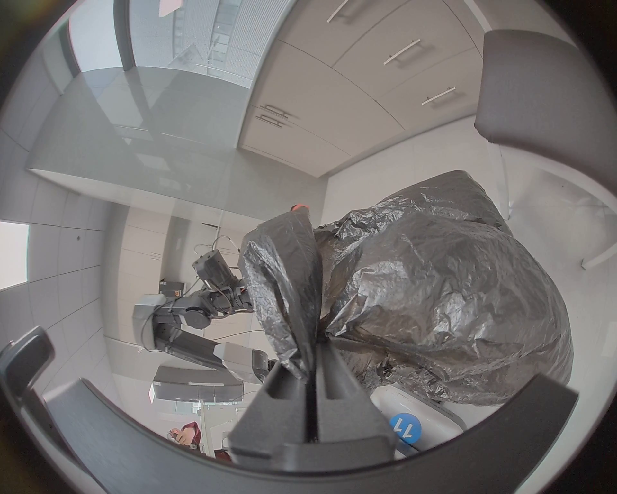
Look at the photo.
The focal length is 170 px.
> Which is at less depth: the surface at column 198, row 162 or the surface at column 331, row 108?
the surface at column 331, row 108
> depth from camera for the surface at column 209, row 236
2.403 metres
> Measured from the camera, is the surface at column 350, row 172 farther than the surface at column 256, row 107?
yes
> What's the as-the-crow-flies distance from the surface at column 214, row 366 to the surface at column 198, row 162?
1.107 metres
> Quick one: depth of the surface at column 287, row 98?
0.584 metres
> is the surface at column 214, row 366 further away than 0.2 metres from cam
yes
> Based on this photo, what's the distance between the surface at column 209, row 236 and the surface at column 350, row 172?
2.295 metres
